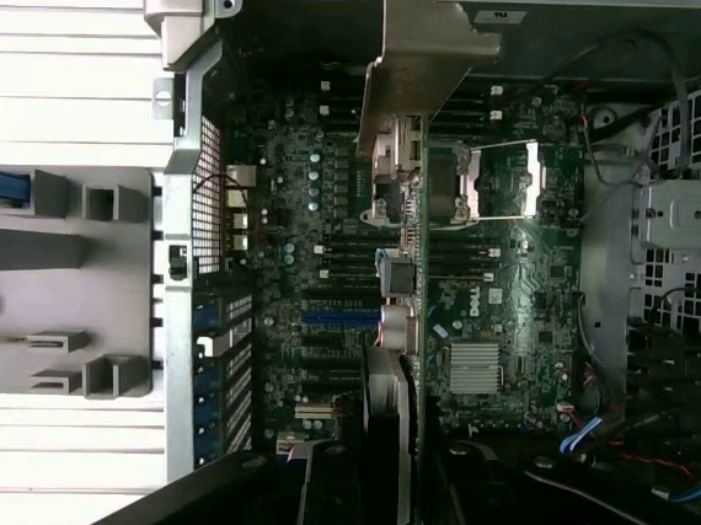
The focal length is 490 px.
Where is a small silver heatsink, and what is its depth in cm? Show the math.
Pixel: (474, 367)
Opposite edges: (474, 343), (474, 394)
Size in the image = 394 - 343 = 51 px
True size: about 4.5 cm
Distance = focal length * true size / size in the image = 490 * 4.5 / 51 = 43.2 cm
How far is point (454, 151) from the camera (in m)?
0.42
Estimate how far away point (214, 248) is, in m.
0.37
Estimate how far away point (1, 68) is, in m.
0.43
